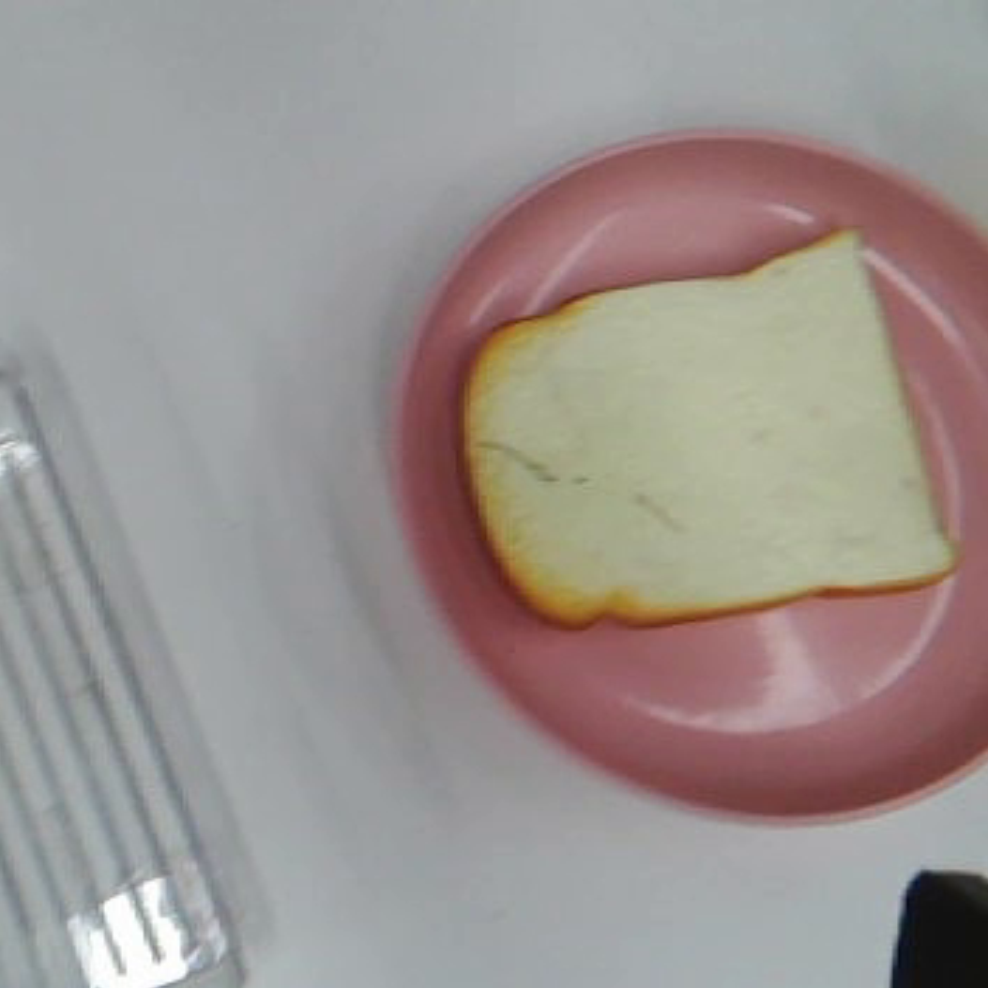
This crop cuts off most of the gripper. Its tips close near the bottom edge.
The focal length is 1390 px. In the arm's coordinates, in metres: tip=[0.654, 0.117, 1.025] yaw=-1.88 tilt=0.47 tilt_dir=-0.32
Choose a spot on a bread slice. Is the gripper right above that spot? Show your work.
Bread slice: pixel (693, 448)
Spot straight below the gripper: (299, 822)
Gap right in the image ~ 0.114 m
Gap up in the image ~ 0.112 m
Image right, in the arm's axes = (cos(yaw), sin(yaw)) = (cos(-1.88), sin(-1.88)) = (-0.304, -0.953)
Image up, in the arm's axes = (-sin(yaw), cos(yaw)) = (0.953, -0.304)
Move = gap right * image right + gap up * image up = 0.114 * (-0.304, -0.953) + 0.112 * (0.953, -0.304) = (0.072, -0.143) m
Goal = tip + move = (0.654, 0.117) + (0.072, -0.143) = (0.726, -0.026) m
Length of the move = sqrt(0.072**2 + (-0.143)**2) = 0.160 m
Lined up (within 0.02 m)? 0.160 >= 0.02, so no
